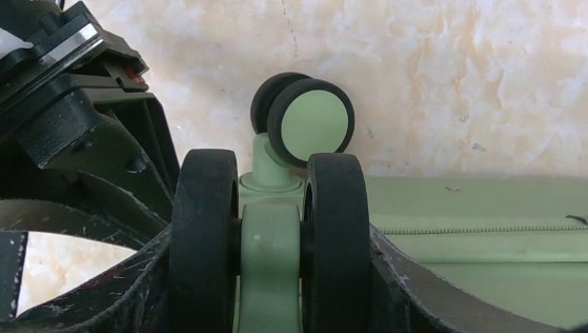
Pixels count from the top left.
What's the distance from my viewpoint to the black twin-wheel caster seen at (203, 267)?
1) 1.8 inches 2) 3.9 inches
2

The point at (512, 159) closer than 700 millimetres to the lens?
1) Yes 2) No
1

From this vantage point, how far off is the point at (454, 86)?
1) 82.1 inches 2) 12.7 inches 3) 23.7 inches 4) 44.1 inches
2

